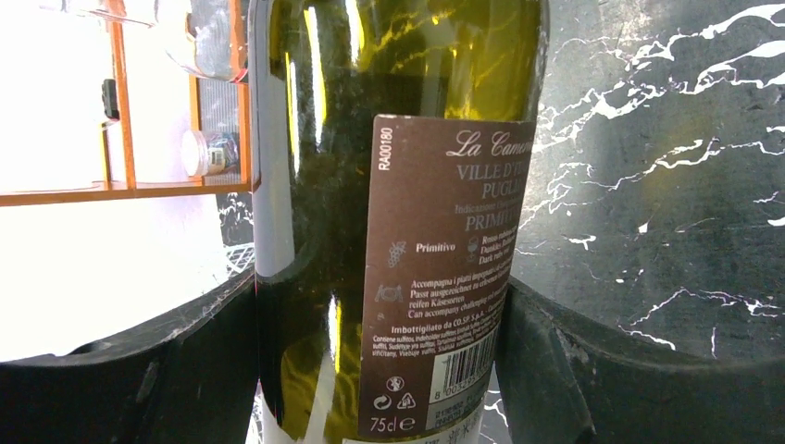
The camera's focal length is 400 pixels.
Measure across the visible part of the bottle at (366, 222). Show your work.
Actual span ~ 6.4 cm
Edge pixels: (255, 222), (517, 222)
Span in pixels = 517 - 255 = 262 px
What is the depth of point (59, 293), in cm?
54.3
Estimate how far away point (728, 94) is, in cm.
19.6
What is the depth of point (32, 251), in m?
0.530
